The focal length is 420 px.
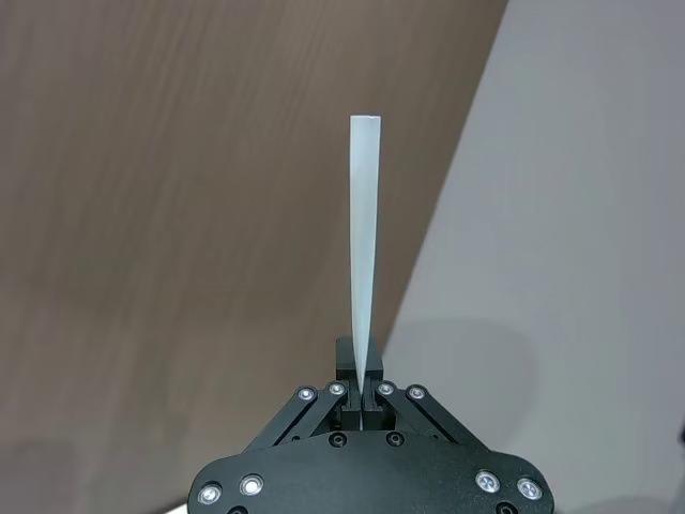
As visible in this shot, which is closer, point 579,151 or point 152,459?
point 152,459

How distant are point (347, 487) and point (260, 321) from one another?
33.8 centimetres

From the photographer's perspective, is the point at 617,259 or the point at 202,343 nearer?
the point at 202,343

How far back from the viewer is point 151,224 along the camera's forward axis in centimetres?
27.7

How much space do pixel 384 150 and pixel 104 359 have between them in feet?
1.211

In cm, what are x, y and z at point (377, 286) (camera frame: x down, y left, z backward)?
(3.6, -5.1, -63.0)

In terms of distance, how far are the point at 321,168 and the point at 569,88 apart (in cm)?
44.0

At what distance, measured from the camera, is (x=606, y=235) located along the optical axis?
1.913ft

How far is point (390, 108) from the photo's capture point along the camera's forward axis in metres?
0.487

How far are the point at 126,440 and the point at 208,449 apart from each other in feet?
0.364

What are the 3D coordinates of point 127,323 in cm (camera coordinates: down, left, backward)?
(4.2, 14.7, -28.7)

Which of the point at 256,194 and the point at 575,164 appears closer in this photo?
the point at 256,194

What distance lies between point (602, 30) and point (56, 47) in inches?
26.81

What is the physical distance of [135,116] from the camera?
0.801 ft

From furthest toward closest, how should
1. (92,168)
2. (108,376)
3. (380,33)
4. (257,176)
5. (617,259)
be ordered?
(617,259) → (380,33) → (257,176) → (108,376) → (92,168)

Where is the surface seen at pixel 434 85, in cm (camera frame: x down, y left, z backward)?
(-23.5, -12.1, -55.9)

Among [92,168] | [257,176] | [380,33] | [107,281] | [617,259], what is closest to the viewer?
[92,168]

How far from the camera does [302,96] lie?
0.357 metres

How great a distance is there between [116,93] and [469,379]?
0.635 m

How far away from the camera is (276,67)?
1.057ft

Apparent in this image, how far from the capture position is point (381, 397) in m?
0.128

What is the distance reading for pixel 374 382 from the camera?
0.452ft

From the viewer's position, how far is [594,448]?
0.586 metres
